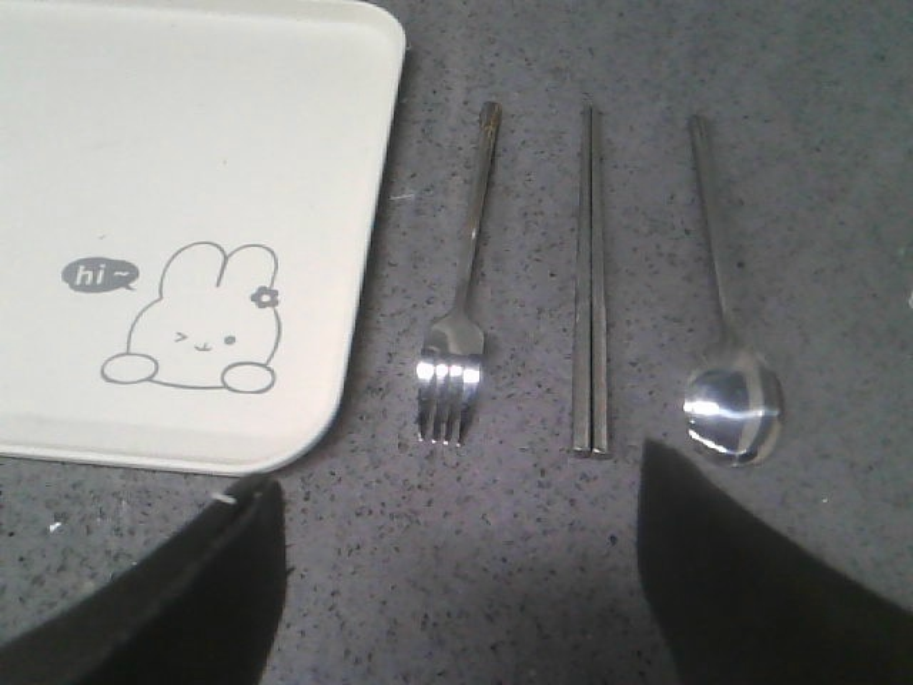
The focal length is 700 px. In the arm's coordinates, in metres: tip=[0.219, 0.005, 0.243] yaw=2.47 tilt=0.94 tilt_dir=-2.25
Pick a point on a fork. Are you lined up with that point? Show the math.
Fork: pixel (448, 370)
Where the gripper would land if lowered straight down: (465, 654)
Gap right in the picture ≈ -0.005 m
Gap up in the picture ≈ 0.101 m
Picture right, in the arm's axes = (cos(yaw), sin(yaw)) = (cos(2.47), sin(2.47)) = (-0.783, 0.622)
Picture up, in the arm's axes = (-sin(yaw), cos(yaw)) = (-0.622, -0.783)
Move = gap right × picture right + gap up × picture up = -0.005 × (-0.783, 0.622) + 0.101 × (-0.622, -0.783) = (-0.059, -0.082) m
Target = tip + move = (0.219, 0.005) + (-0.059, -0.082) = (0.160, -0.077) m
Length of the move = √((-0.059)² + (-0.082)²) = 0.101 m
Lined up (within 0.02 m)? 0.101 ≥ 0.02, so no
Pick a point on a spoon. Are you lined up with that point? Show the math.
Spoon: pixel (733, 398)
Where the gripper would land if lowered straight down: (465, 654)
Gap right in the picture ≈ 0.106 m
Gap up in the picture ≈ 0.089 m
Picture right, in the arm's axes = (cos(yaw), sin(yaw)) = (cos(2.47), sin(2.47)) = (-0.783, 0.622)
Picture up, in the arm's axes = (-sin(yaw), cos(yaw)) = (-0.622, -0.783)
Move = gap right × picture right + gap up × picture up = 0.106 × (-0.783, 0.622) + 0.089 × (-0.622, -0.783) = (-0.138, -0.004) m
Target = tip + move = (0.219, 0.005) + (-0.138, -0.004) = (0.081, 0.001) m
Length of the move = √((-0.138)² + (-0.004)²) = 0.138 m
Lined up (within 0.02 m)? 0.138 ≥ 0.02, so no
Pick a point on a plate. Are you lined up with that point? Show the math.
Plate: pixel (194, 146)
Where the gripper would land if lowered straight down: (465, 654)
Gap right in the picture ≈ -0.125 m
Gap up in the picture ≈ 0.222 m
Picture right, in the arm's axes = (cos(yaw), sin(yaw)) = (cos(2.47), sin(2.47)) = (-0.783, 0.622)
Picture up, in the arm's axes = (-sin(yaw), cos(yaw)) = (-0.622, -0.783)
Move = gap right × picture right + gap up × picture up = -0.125 × (-0.783, 0.622) + 0.222 × (-0.622, -0.783) = (-0.040, -0.252) m
Target = tip + move = (0.219, 0.005) + (-0.040, -0.252) = (0.179, -0.247) m
Length of the move = √((-0.040)² + (-0.252)²) = 0.255 m
Lined up (within 0.02 m)? 0.255 ≥ 0.02, so no
